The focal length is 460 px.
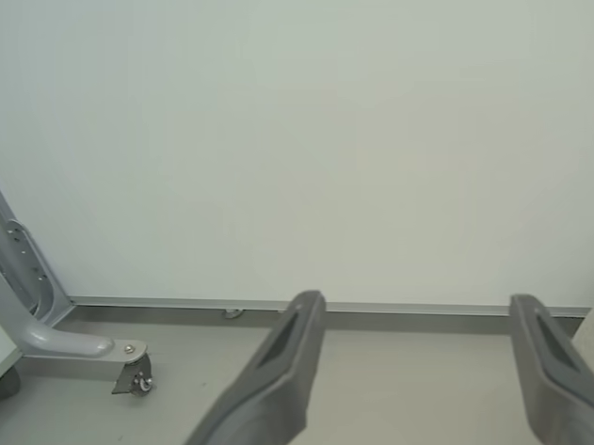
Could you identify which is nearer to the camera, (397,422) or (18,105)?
(397,422)

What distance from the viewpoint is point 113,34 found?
0.707m

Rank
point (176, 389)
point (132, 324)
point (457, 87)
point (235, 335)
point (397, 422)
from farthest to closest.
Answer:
point (132, 324)
point (235, 335)
point (176, 389)
point (397, 422)
point (457, 87)

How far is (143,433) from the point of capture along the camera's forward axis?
30.09 inches

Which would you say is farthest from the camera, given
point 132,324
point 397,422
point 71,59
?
point 132,324

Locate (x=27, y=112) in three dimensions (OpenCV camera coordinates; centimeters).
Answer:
(-39.8, -16.0, 82.1)

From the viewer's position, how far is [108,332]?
105.0 centimetres

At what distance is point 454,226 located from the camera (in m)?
0.672

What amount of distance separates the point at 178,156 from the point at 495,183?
0.471 m

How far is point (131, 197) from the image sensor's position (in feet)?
2.756

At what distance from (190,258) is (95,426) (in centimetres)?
32.2

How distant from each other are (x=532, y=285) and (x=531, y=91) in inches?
11.52

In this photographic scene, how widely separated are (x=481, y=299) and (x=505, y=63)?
1.176ft

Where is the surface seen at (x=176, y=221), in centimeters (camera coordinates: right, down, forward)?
(-19.4, 0.2, 83.6)

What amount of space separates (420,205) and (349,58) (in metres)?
0.215

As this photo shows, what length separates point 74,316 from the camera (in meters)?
1.107

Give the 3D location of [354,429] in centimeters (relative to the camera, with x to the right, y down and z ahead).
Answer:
(8.2, 31.2, 66.6)

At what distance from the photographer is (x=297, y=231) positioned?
76.7 centimetres

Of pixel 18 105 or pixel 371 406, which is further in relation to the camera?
pixel 18 105

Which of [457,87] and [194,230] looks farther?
[194,230]

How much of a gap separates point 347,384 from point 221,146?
1.382ft

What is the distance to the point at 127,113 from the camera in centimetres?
76.3

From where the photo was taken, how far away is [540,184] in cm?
59.8
